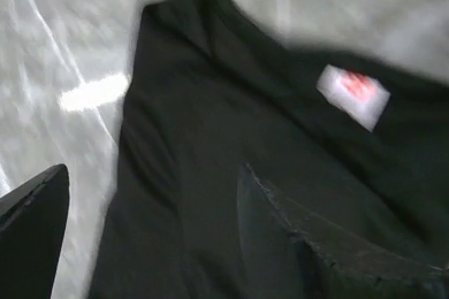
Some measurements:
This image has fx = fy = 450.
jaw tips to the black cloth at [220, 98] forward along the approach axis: 121 millimeters
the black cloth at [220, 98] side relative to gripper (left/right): Right
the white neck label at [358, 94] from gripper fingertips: 170 millimeters
